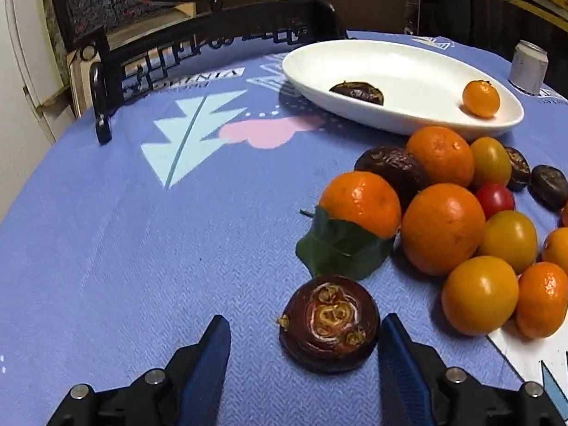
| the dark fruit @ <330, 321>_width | 1.5 inches. |
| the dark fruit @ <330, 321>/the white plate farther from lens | The white plate. |
